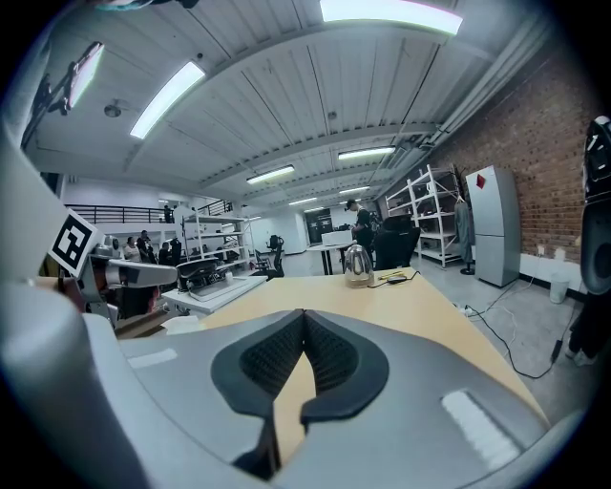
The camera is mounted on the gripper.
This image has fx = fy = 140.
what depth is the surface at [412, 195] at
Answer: The surface at [412, 195] sits about 294.8 centimeters away.
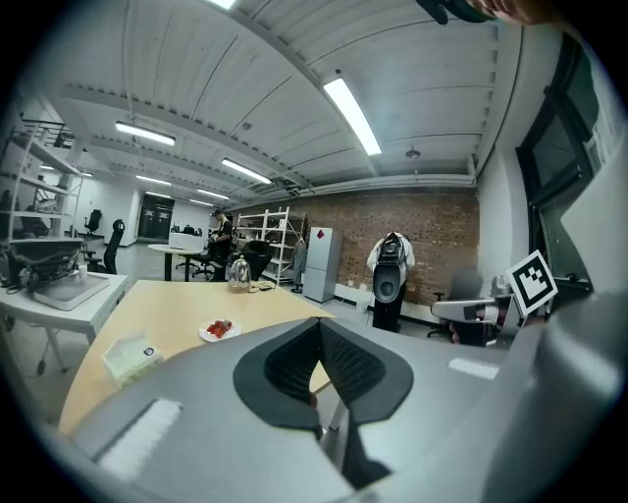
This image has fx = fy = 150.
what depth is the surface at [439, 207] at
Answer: The surface at [439, 207] sits about 221.8 centimeters away.
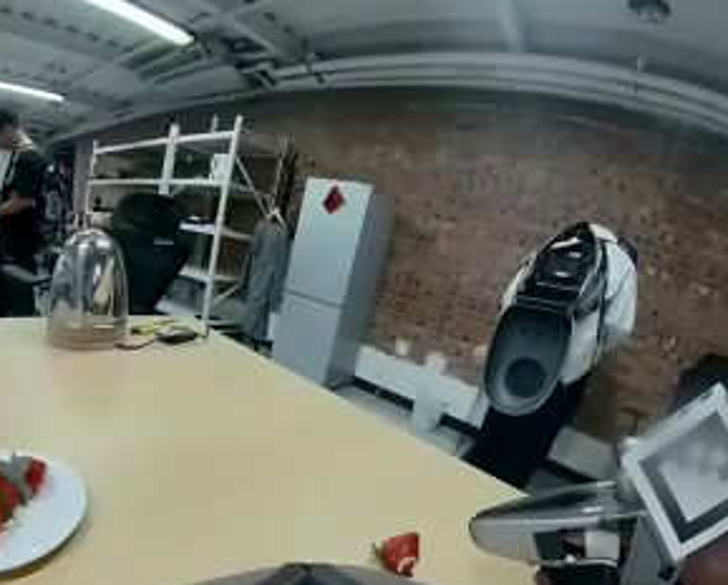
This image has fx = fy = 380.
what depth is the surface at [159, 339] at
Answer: The surface at [159, 339] sits about 71.5 centimeters away.
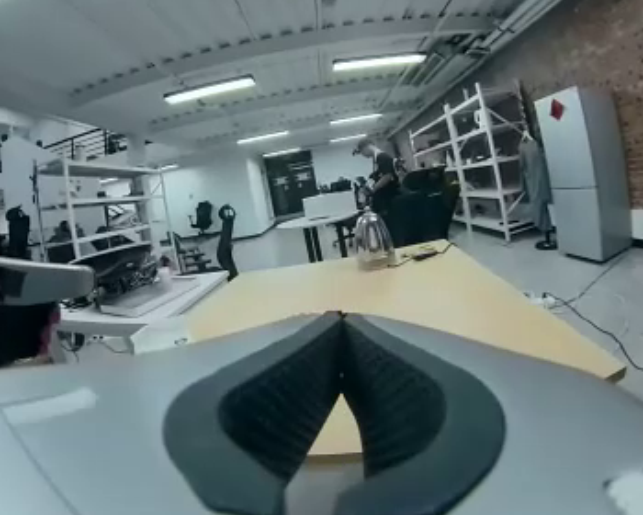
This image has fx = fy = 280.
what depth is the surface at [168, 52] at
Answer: The surface at [168, 52] sits about 230.1 centimeters away.
